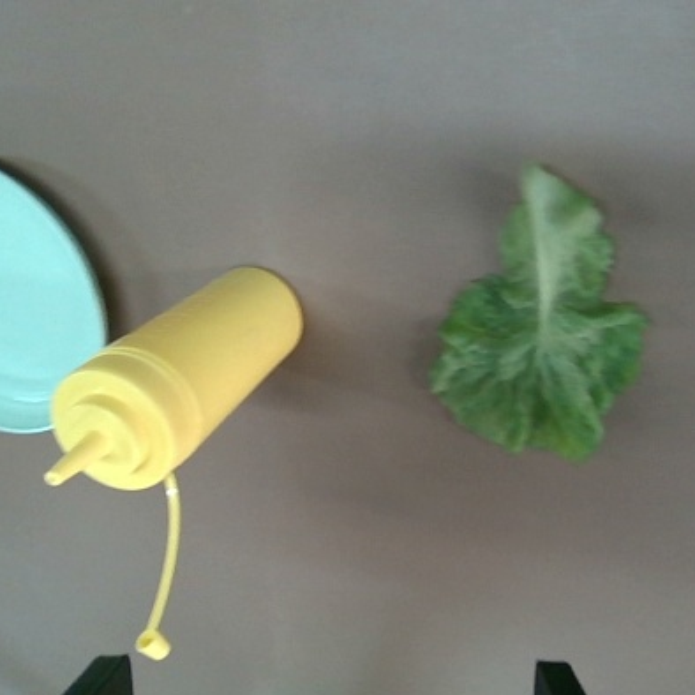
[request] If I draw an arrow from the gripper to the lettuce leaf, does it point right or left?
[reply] Right
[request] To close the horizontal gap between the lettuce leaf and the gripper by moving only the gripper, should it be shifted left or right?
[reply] Right
